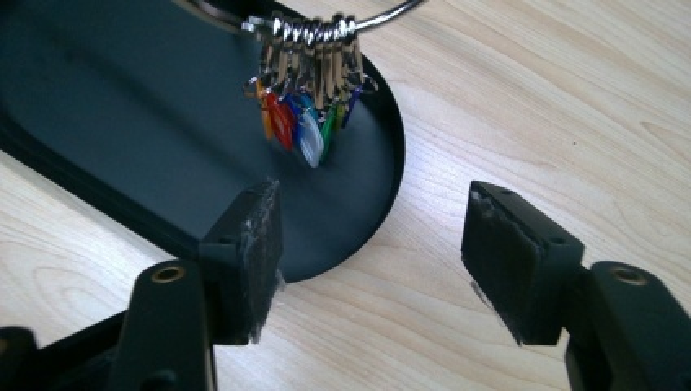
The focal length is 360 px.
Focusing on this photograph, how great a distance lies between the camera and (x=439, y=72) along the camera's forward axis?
0.244m

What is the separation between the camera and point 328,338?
8.18 inches

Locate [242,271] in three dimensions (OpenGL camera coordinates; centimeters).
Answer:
(-2.0, -1.5, -7.0)

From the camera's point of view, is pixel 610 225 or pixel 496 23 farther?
pixel 496 23

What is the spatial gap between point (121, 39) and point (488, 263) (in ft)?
0.869

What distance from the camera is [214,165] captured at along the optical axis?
222 millimetres

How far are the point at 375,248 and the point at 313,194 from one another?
5.1cm

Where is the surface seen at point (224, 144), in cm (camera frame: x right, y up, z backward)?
(-7.7, 3.2, -22.5)

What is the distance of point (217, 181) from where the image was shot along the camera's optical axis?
0.721ft

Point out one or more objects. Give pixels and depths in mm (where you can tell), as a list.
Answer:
- metal key ring (318,28)
- black oval tray (383,123): 230 mm

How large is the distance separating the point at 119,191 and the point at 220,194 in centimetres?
6.2

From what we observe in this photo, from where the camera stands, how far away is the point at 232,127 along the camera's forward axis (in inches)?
8.93

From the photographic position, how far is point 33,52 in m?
0.230

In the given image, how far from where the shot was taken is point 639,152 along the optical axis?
24.0 cm

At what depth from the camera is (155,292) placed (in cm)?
6.3

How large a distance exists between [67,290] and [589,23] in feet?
1.280

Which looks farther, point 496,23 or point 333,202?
point 496,23

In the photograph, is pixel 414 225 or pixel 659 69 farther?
pixel 659 69
